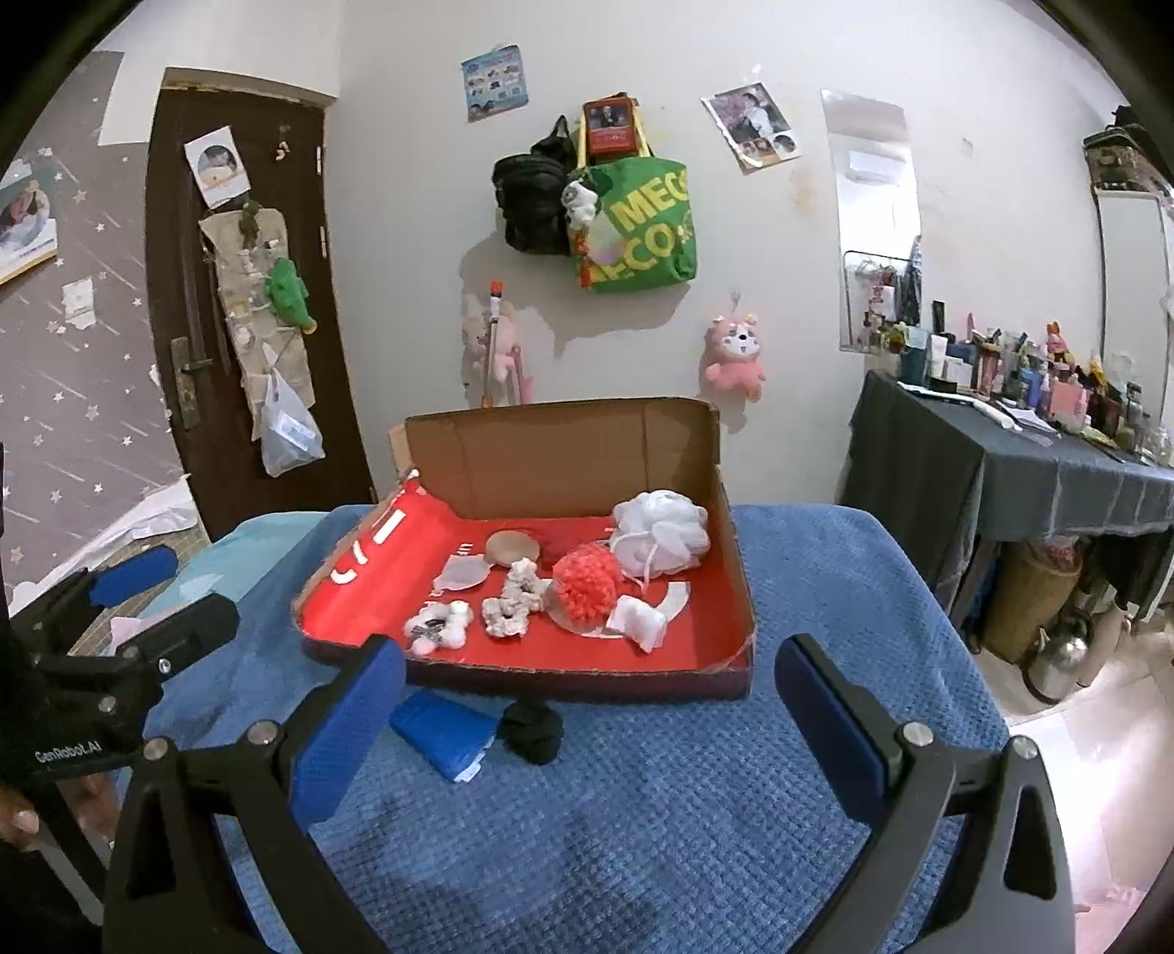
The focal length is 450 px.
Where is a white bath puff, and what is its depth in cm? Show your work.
Pixel: (661, 533)
Endpoints: (649, 492), (667, 574)
Size in the image = sqrt((667 - 649)^2 + (574 - 492)^2) = 84 px
Actual size ≈ 7.6 cm
Distance = focal length * actual size / size in the image = 450 * 7.6 / 84 = 40.7 cm
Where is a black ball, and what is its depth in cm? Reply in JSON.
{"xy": [534, 727], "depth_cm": 25.1}
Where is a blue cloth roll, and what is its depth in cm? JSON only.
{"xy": [441, 727], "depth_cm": 26.7}
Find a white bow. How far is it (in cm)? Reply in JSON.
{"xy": [439, 624], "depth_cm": 34.5}
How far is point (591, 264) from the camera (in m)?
1.060
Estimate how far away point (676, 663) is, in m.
0.314
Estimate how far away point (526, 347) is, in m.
1.352
